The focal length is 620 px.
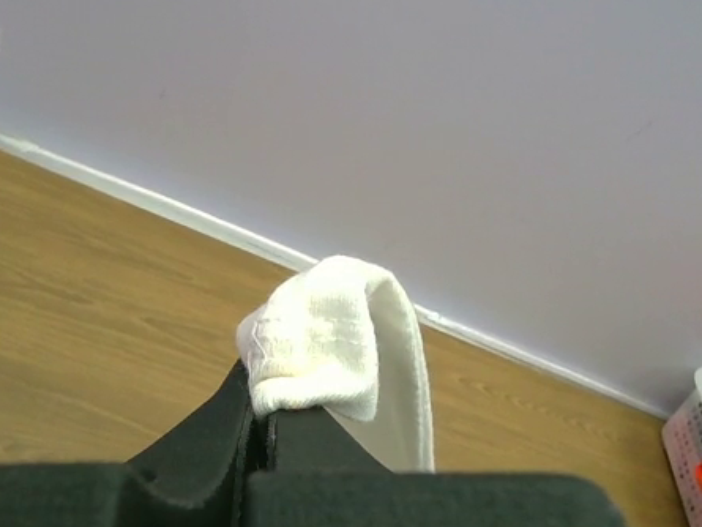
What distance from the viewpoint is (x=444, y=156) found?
0.659 metres

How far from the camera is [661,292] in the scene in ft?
2.480

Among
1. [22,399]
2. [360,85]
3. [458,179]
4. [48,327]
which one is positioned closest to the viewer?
[22,399]

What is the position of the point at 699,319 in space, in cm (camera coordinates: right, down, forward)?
(42.0, 6.8, 78.0)

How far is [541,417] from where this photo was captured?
0.778 m

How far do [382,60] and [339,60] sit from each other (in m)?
0.040

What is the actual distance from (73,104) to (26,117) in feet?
0.218

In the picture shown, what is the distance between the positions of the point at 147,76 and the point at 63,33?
9.0cm

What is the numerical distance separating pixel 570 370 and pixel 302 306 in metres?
0.822

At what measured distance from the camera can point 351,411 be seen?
10.8 cm

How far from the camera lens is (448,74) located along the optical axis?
597mm

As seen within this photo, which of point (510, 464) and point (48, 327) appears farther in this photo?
point (510, 464)

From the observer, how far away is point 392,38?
0.578 meters

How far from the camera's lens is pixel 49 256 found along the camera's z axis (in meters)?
0.603

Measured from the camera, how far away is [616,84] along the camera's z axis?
0.589 m

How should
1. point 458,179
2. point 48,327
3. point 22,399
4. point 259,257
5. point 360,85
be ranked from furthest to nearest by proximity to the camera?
point 259,257 > point 458,179 > point 360,85 > point 48,327 > point 22,399

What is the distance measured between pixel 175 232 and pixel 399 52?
31.5cm

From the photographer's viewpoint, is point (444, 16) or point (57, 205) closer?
point (444, 16)

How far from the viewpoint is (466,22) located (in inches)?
22.13

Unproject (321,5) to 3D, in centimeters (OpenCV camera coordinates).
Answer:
(-2.8, -23.2, 56.1)

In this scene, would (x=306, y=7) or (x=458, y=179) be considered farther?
(x=458, y=179)

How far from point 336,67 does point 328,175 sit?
0.128m

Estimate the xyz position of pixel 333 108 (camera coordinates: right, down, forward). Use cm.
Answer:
(-1.9, -15.7, 63.1)
